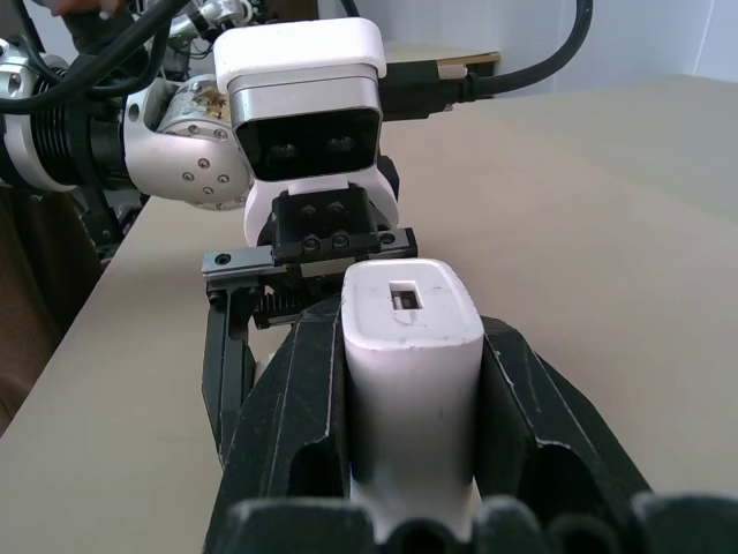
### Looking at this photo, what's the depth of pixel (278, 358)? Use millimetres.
71 mm

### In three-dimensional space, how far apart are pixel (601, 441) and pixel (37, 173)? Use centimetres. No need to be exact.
27 cm

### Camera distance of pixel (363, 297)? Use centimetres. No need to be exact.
8 cm

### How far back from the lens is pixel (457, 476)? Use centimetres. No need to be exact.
8 cm

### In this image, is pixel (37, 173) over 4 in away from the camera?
yes

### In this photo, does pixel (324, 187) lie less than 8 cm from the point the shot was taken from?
no

